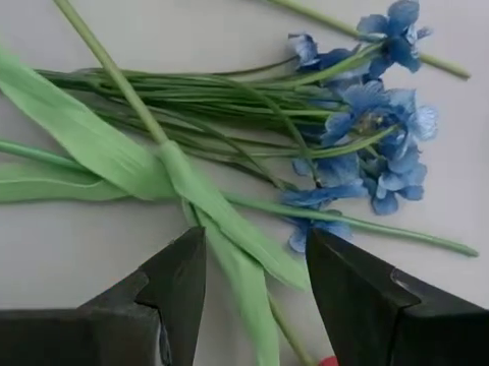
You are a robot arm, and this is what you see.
(1) How far is the leaf at [6, 183] from the end effector fingertips?
A) 44 millimeters
B) 88 millimeters
Solution: B
